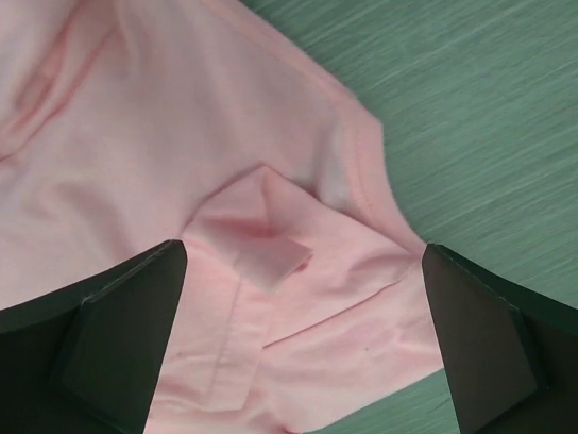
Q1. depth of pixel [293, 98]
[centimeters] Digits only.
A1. 20.5

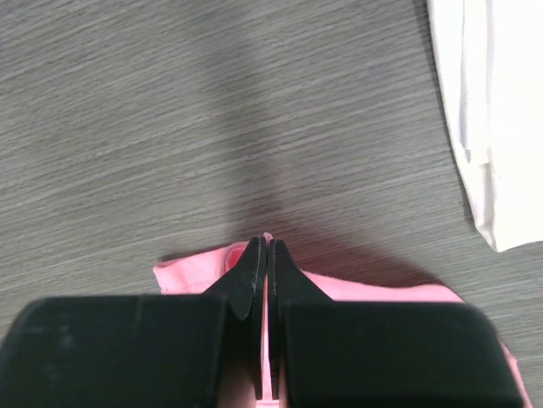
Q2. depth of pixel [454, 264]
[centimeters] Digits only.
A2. 18.5

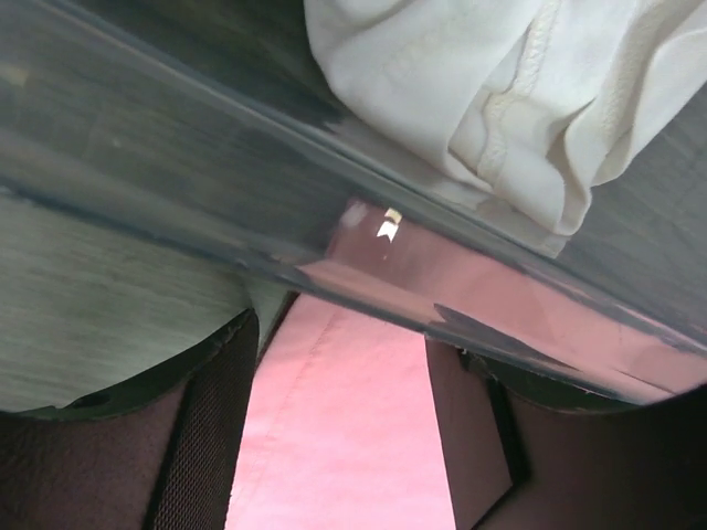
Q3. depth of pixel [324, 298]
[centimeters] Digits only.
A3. 15.7

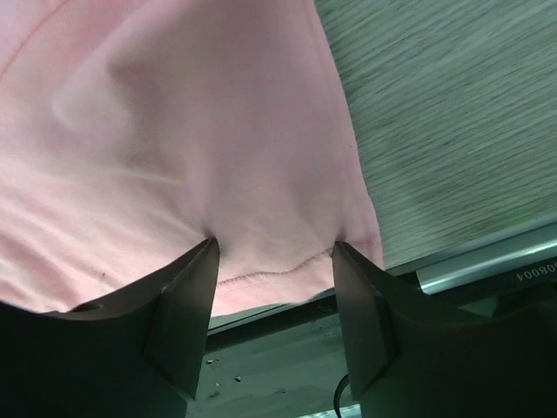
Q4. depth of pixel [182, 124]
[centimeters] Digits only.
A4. 11.3

